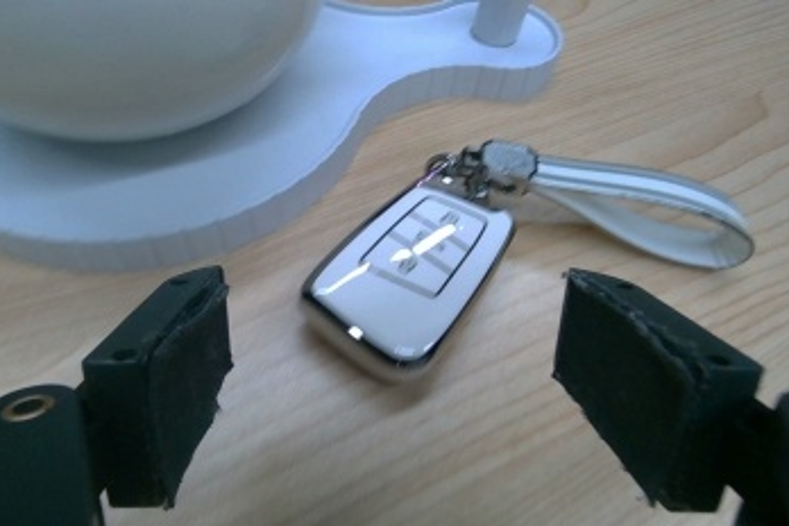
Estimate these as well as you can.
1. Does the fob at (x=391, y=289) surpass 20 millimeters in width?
yes
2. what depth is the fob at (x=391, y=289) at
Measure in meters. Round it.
0.13 meters
